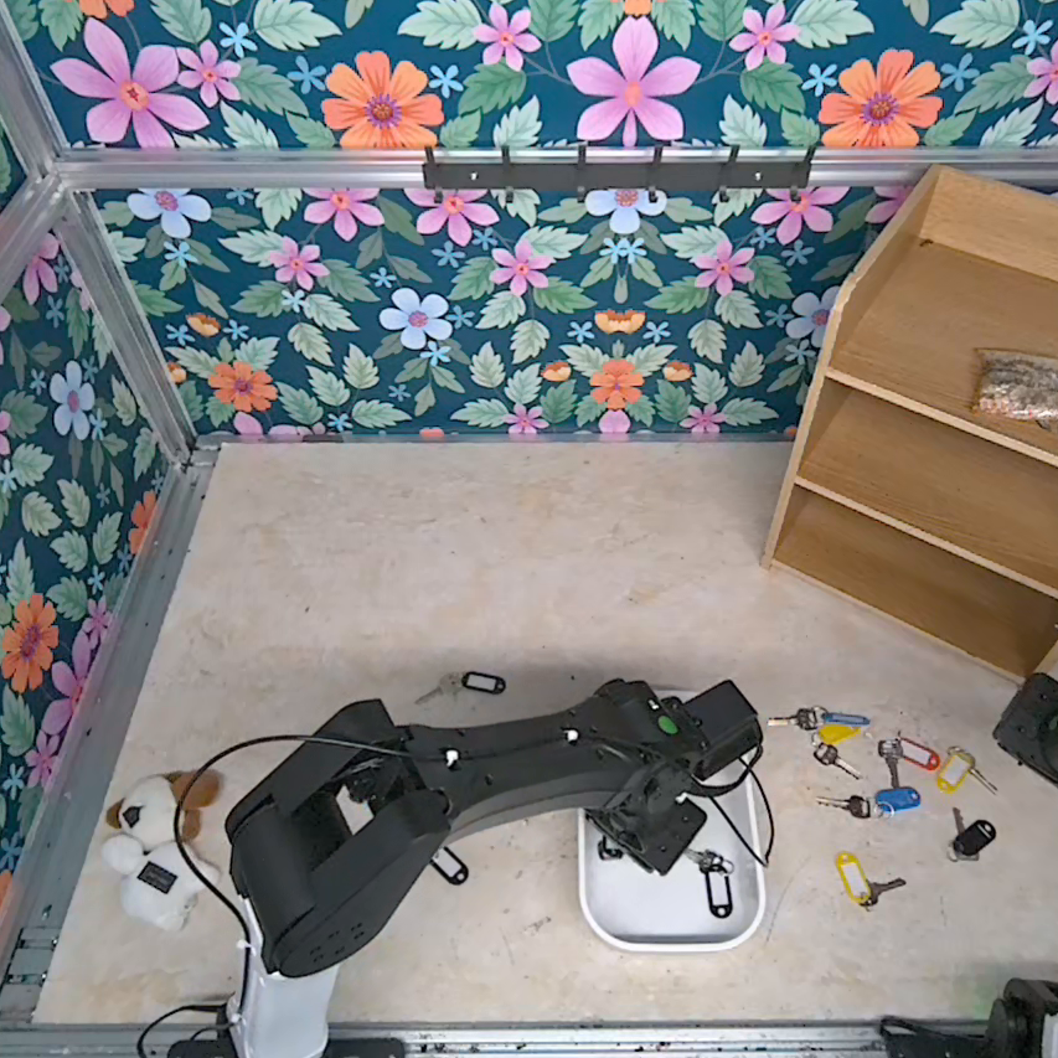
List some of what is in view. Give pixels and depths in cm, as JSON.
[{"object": "yellow frame tag key", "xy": [865, 891], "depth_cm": 85.0}, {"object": "black tag key", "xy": [480, 682], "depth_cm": 99.4}, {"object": "red white tag key", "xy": [896, 749], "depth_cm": 94.4}, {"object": "blue tag key", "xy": [904, 798], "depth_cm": 91.1}, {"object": "clear bag of small items", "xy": [1052, 393], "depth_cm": 78.7}, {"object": "wooden shelf unit", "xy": [1017, 385], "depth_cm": 79.9}]
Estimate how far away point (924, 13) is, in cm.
84.7
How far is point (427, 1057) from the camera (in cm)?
77.4
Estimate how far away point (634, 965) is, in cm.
81.6
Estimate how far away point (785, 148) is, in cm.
96.2
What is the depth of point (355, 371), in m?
1.184
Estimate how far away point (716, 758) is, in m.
0.711
